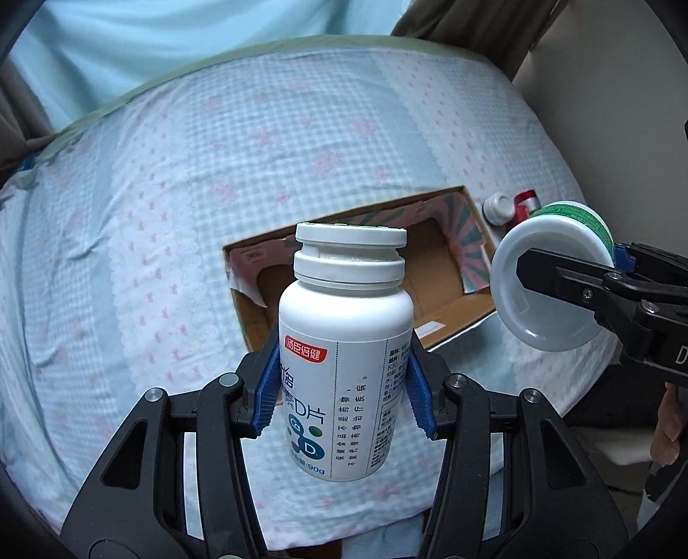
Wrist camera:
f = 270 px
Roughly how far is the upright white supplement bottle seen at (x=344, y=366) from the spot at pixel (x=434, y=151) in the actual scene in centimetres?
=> 47.6 centimeters.
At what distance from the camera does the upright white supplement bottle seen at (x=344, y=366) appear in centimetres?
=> 7.2 centimeters.
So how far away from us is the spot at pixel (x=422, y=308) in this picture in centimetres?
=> 37.4 centimeters.
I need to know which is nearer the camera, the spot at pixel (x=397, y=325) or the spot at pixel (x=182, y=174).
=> The spot at pixel (x=397, y=325).
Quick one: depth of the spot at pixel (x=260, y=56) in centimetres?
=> 44.4 centimeters.
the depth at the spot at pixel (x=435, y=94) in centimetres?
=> 48.8 centimeters.
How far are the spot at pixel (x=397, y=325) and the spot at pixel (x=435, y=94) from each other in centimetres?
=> 60.5 centimeters.
